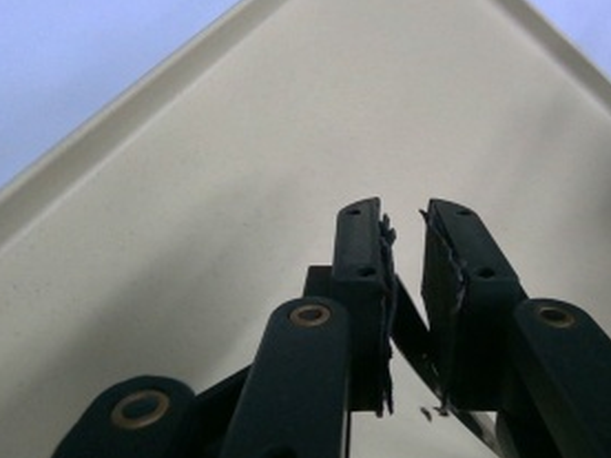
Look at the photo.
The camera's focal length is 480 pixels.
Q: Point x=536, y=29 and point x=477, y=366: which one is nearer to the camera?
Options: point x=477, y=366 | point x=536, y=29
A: point x=477, y=366
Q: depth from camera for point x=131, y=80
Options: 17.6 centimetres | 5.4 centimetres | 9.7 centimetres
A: 17.6 centimetres
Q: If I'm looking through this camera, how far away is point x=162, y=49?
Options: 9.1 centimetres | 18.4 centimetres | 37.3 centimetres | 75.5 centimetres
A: 18.4 centimetres
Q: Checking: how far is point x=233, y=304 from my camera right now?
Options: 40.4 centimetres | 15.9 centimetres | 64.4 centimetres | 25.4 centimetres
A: 15.9 centimetres
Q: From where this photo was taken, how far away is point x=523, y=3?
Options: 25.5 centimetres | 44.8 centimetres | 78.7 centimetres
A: 25.5 centimetres
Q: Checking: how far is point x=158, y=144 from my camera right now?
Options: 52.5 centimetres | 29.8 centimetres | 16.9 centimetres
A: 16.9 centimetres
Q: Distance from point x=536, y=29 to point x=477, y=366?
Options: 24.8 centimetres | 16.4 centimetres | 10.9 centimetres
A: 24.8 centimetres
